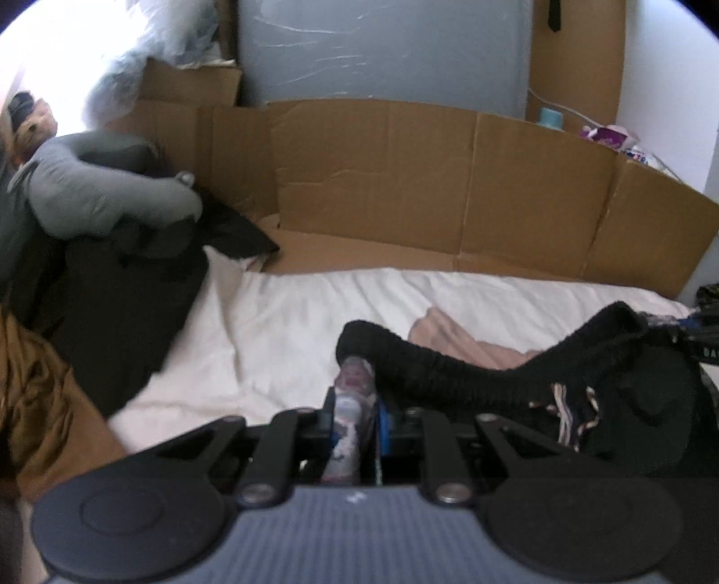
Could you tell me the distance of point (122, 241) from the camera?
23.6 cm

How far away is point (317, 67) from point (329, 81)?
2.7 cm

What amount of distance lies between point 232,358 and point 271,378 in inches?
1.45

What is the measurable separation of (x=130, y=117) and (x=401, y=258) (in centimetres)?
46.7

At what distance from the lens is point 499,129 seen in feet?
1.113

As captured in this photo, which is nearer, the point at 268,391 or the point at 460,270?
the point at 268,391

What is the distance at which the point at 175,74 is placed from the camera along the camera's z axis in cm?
31.4

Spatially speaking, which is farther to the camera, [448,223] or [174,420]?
[448,223]

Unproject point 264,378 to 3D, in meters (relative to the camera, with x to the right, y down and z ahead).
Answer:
(-0.076, 0.044, 0.252)

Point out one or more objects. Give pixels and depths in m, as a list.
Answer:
- cardboard [405, 180]: 0.404 m
- bed [288, 324]: 0.298 m

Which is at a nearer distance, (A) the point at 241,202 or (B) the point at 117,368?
(B) the point at 117,368

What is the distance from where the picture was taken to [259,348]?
0.274 m

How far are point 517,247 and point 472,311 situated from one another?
0.549ft

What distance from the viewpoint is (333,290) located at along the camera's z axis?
34.0 cm

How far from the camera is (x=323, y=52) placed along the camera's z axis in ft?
1.091

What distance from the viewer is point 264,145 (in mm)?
411

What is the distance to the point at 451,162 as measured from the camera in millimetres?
377

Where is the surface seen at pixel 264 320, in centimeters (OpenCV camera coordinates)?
(-8.9, 0.0, 29.8)
